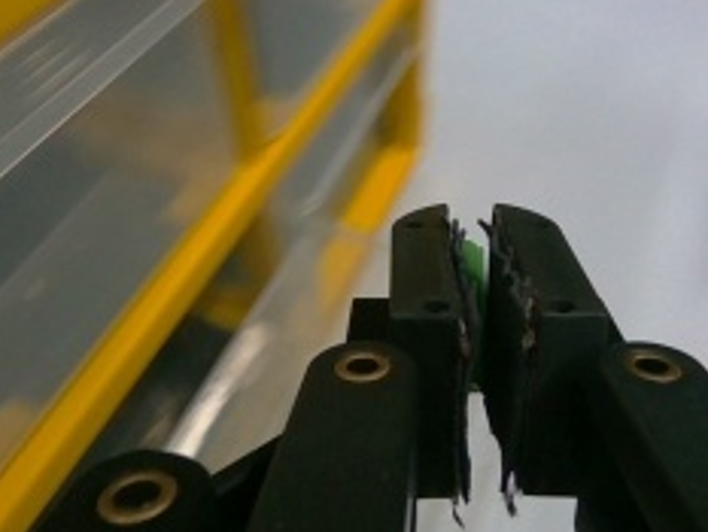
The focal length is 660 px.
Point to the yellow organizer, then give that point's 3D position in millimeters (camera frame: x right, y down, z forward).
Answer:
(223, 199), at (-38, -20, 197)

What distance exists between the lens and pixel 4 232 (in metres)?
0.13

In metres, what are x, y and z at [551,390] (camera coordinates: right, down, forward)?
(0.024, 0.015, 0.079)

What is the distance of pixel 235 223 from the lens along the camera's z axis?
19.8 centimetres

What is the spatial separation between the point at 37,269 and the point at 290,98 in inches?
3.96

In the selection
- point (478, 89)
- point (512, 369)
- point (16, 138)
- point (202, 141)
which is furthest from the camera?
point (478, 89)

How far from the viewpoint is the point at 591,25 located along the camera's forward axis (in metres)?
0.45

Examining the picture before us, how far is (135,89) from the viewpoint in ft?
0.47

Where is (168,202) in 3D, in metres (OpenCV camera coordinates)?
(-0.047, -0.017, 0.173)

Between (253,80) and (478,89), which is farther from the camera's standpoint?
(478,89)

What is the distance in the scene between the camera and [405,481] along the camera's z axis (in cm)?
5.8

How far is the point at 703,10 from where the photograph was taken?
462 millimetres

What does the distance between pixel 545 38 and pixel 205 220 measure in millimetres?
337

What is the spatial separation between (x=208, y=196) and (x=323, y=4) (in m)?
0.08

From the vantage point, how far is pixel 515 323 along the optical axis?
0.280 feet

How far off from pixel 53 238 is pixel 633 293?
26.7cm

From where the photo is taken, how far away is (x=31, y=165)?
0.13m
